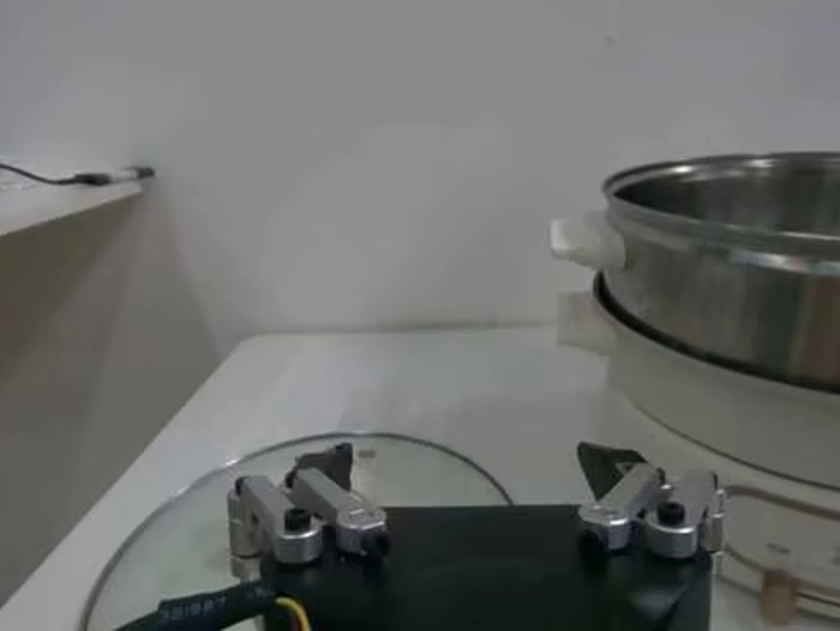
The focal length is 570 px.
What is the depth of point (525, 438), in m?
0.496
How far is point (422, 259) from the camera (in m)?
0.696
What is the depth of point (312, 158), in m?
0.661
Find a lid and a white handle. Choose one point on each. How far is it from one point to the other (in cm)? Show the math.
Lid: pixel (170, 561), depth ≈ 38.9 cm
White handle: pixel (587, 242), depth ≈ 34.8 cm
Offset in the image plane ≈ 35.2 cm
Depth offset = 38.9 − 34.8 = 4.1 cm
Straight-line distance = √(offset in the image plane² + depth offset²) = √(35.2² + 4.1²) = 35.4 cm
